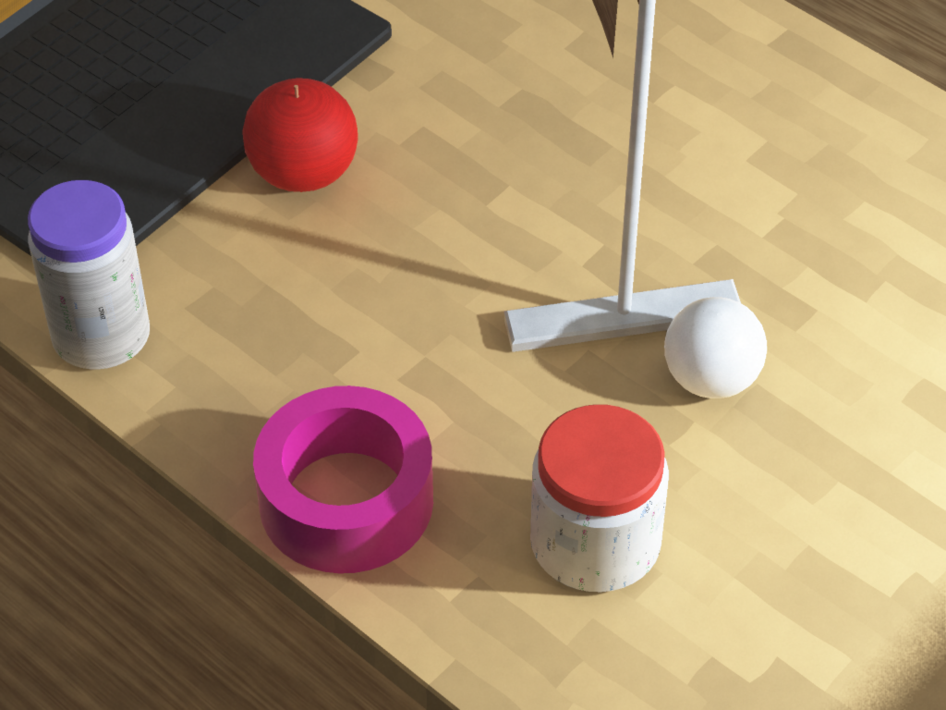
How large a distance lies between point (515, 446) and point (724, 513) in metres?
0.14

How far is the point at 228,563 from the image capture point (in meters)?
2.37

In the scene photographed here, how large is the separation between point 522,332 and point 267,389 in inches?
6.89

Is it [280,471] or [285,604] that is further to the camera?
[285,604]

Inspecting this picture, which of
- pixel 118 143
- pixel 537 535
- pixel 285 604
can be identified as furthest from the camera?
pixel 285 604

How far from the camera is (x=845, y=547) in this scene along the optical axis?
4.582 ft

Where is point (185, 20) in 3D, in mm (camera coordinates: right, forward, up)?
(-219, 1689, 254)

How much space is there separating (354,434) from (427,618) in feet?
0.45

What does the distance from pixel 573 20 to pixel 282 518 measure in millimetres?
532

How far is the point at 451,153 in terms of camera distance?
5.303 ft

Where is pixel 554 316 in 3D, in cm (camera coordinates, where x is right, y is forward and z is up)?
(5.5, 150.2, 2.6)

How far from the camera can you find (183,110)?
1.63 metres

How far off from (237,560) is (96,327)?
95.0cm

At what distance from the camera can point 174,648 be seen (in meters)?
2.30

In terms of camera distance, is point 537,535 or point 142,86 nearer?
point 537,535

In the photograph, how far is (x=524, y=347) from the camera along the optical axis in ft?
4.90

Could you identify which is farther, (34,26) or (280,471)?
(34,26)

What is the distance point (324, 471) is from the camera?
1.44 m

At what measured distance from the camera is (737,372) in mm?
1430

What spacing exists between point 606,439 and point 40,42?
0.60m

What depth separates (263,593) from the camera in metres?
2.34

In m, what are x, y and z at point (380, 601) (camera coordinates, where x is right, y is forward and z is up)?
(-0.057, 1.372, -0.152)

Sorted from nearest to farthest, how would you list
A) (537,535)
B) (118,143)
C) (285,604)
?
1. (537,535)
2. (118,143)
3. (285,604)
